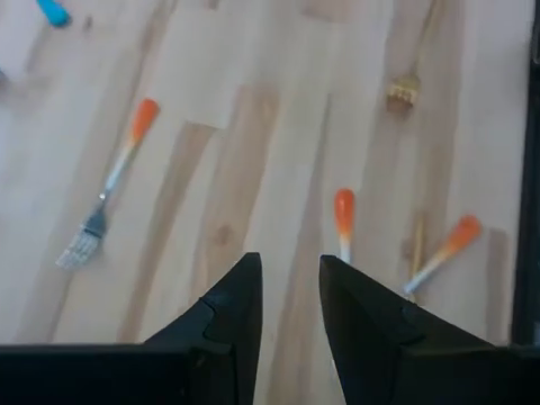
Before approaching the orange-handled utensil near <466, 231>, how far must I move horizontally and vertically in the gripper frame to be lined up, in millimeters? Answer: Right by 172 millimeters / down by 74 millimeters
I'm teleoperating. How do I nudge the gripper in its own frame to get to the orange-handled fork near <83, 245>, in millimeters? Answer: Left by 167 millimeters / down by 89 millimeters / forward by 196 millimeters
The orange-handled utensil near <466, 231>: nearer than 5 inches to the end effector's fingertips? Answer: No
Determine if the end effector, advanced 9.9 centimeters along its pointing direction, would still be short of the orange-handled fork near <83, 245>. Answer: Yes
